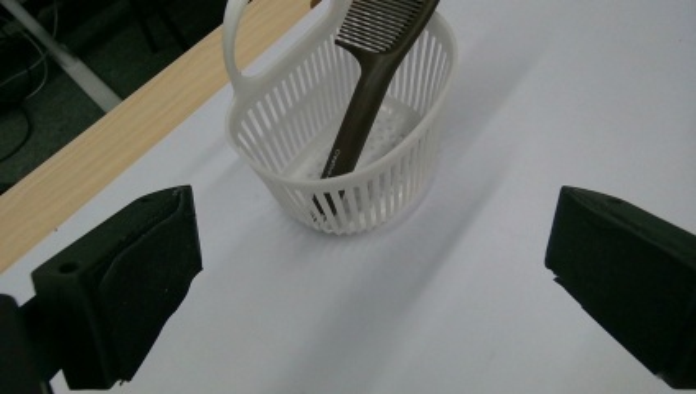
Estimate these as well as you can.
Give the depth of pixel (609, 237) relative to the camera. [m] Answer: 0.074 m
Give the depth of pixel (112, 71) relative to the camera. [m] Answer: 1.361 m
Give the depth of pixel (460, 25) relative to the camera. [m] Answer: 0.333 m
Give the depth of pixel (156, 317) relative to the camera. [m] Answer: 0.075 m
